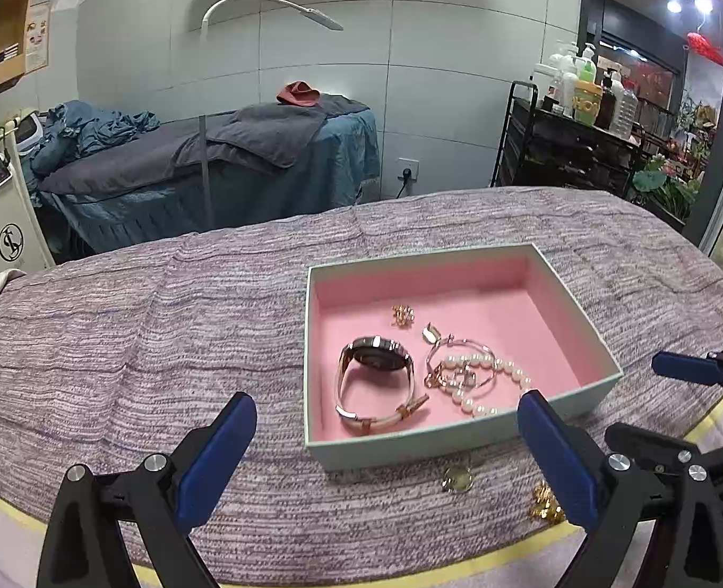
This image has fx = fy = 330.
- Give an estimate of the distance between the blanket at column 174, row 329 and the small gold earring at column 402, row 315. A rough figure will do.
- 8 inches
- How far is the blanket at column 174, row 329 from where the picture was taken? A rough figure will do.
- 10 inches
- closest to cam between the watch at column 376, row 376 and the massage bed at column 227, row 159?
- the watch
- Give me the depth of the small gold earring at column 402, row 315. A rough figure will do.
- 10 inches
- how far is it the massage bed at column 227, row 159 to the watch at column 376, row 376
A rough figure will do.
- 27 inches
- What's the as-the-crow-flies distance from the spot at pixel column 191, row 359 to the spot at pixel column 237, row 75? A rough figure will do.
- 59 inches
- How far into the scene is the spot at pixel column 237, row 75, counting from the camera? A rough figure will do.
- 47 inches
